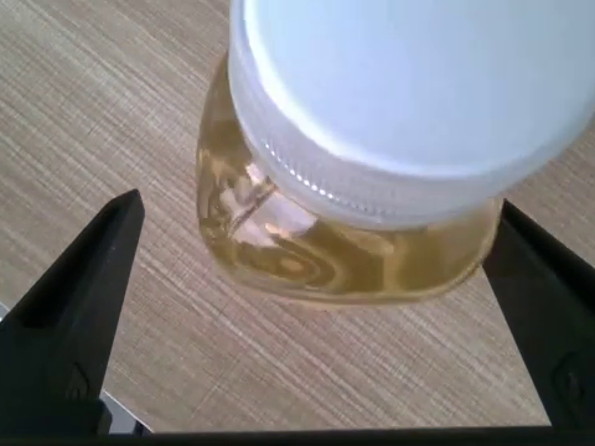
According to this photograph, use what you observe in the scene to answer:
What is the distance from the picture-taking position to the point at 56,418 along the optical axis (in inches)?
2.33

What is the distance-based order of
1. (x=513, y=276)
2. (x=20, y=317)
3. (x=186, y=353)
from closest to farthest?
(x=20, y=317) → (x=513, y=276) → (x=186, y=353)

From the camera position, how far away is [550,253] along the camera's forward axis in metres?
0.092

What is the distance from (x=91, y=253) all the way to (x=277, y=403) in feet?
0.485

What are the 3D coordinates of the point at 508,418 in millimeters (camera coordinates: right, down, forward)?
(109, 101, 217)

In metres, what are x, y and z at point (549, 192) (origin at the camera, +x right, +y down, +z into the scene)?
(0.142, -0.017, 0.238)

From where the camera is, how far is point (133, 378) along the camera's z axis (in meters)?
0.198

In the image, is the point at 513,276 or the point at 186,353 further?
the point at 186,353

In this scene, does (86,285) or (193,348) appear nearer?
(86,285)

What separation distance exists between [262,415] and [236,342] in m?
0.038

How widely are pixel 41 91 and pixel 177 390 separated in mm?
178

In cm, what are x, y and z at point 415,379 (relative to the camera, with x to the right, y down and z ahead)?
(6.1, 8.2, 21.5)

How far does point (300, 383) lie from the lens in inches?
8.19

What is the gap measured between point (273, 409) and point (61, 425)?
161 mm

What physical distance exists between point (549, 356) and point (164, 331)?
17.0 centimetres

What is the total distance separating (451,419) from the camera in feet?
0.703

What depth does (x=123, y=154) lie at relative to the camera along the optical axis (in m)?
0.214

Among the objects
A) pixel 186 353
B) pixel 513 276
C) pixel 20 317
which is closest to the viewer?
pixel 20 317

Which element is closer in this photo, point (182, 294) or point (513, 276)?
point (513, 276)

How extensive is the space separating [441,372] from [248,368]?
10.1 cm

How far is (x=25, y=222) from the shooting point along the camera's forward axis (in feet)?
0.664

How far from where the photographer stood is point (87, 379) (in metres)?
0.078

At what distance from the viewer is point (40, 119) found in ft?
0.691
